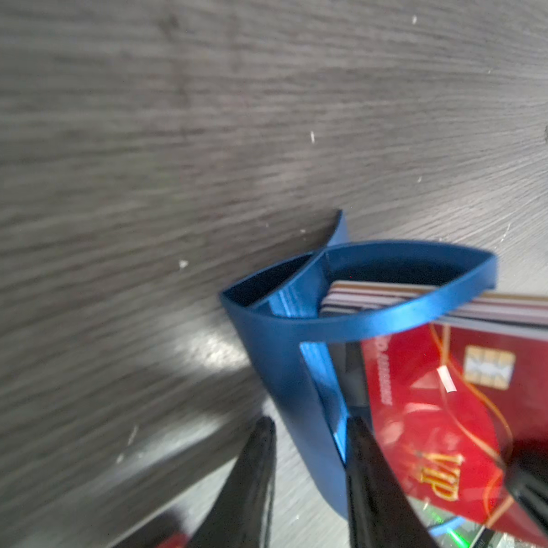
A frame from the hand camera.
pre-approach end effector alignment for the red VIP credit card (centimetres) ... right by 4.3, up by 3.0
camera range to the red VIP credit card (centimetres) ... 7.3
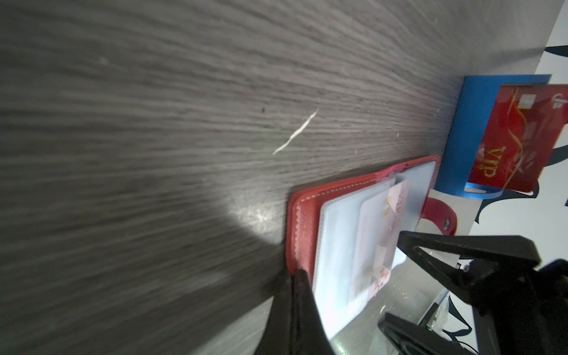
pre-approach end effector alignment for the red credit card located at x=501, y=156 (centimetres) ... right by 19.6, up by 1.8
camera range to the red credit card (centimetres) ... 18.0
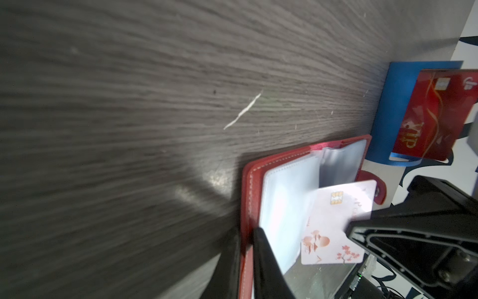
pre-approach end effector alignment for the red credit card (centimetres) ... right by 19.8, up by 3.5
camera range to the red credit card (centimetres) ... 17.3
